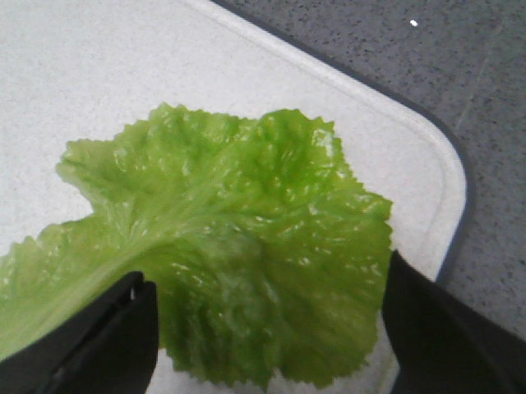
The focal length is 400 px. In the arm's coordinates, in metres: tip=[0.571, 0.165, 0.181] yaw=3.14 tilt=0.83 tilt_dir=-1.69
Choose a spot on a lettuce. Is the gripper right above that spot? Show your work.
Lettuce: pixel (258, 235)
Where the gripper would land: (264, 309)
Gap right in the picture ≈ -0.002 m
Gap up in the picture ≈ 0.025 m
Picture right, in the arm's axes = (cos(yaw), sin(yaw)) = (cos(3.14), sin(3.14)) = (-1.000, 0.002)
Picture up, in the arm's axes = (-sin(yaw), cos(yaw)) = (-0.002, -1.000)
Move = gap right × picture right + gap up × picture up = -0.002 × (-1.000, 0.002) + 0.025 × (-0.002, -1.000) = (0.002, -0.025) m
Target = tip + move = (0.571, 0.165) + (0.002, -0.025) = (0.573, 0.140) m
Distance to move = √(0.002² + (-0.025)²) = 0.025 m
Lined up (within 0.02 m)? 0.025 ≥ 0.02, so no
